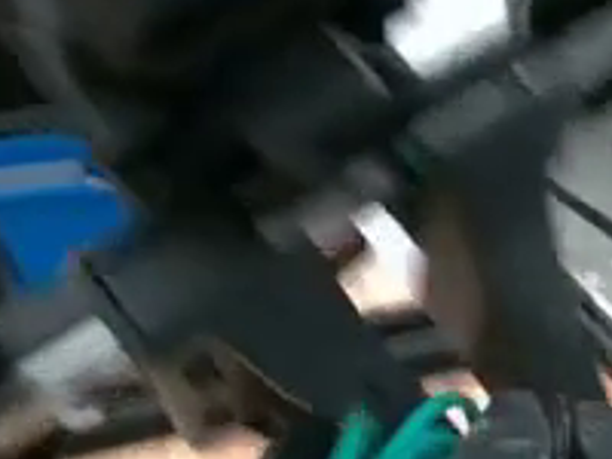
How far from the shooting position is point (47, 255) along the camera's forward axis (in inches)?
78.74

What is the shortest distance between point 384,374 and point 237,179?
4.3 cm

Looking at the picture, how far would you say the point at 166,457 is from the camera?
1.780 ft

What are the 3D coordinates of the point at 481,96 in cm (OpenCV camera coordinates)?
(3.3, -2.5, 18.4)

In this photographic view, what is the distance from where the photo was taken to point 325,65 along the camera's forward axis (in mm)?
175

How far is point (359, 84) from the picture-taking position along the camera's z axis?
0.175 meters

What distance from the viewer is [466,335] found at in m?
0.194

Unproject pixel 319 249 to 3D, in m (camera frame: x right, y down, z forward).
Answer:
(0.003, 0.004, 0.181)

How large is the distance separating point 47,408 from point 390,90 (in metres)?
0.079

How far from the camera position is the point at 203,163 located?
0.569ft

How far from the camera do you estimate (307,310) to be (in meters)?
0.166

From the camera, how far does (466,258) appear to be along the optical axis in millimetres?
176

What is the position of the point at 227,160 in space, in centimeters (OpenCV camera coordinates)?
(-1.3, -1.2, 17.5)

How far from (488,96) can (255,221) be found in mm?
49

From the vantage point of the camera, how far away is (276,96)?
0.173 m
